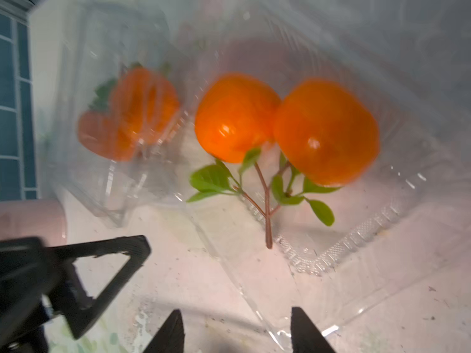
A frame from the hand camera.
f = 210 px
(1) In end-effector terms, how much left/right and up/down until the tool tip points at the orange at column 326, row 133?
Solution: right: 49mm / up: 65mm
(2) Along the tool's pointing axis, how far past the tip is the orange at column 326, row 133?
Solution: 53mm
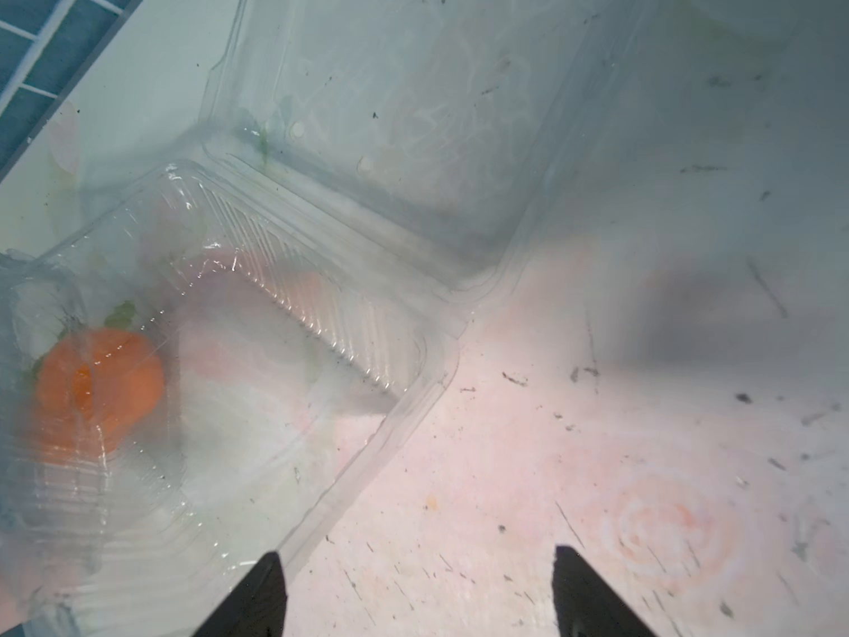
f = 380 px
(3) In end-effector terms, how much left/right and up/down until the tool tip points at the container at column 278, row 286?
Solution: left: 75mm / up: 22mm
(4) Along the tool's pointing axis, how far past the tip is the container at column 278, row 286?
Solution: 140mm
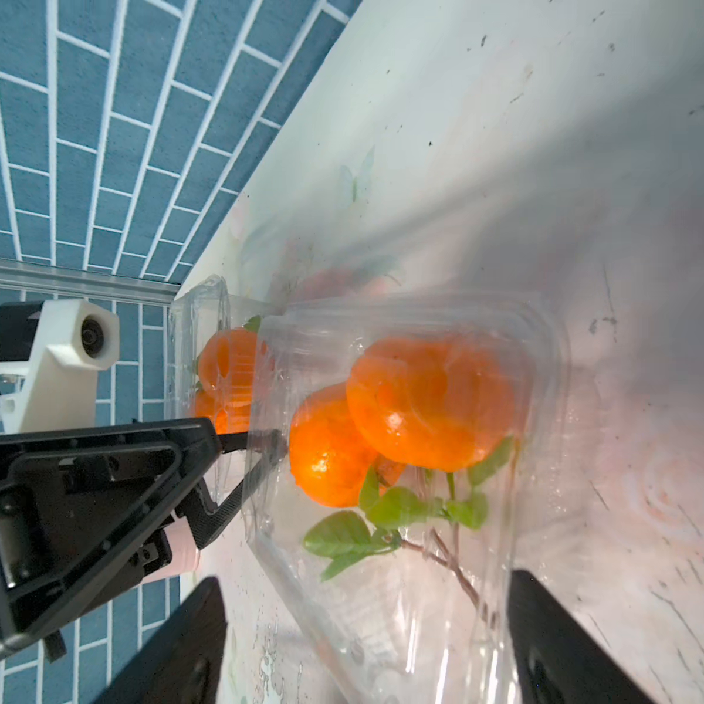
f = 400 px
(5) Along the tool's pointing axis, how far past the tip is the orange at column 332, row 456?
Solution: 75mm
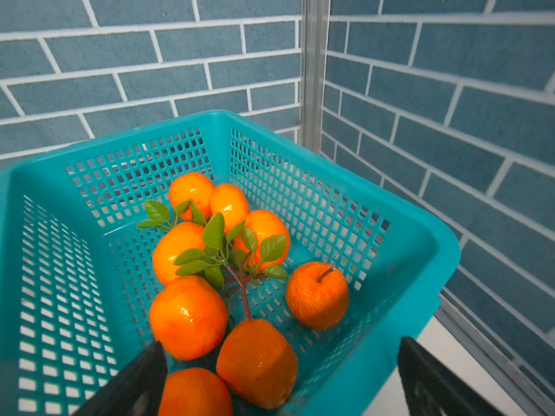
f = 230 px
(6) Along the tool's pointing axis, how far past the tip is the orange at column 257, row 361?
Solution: 36mm
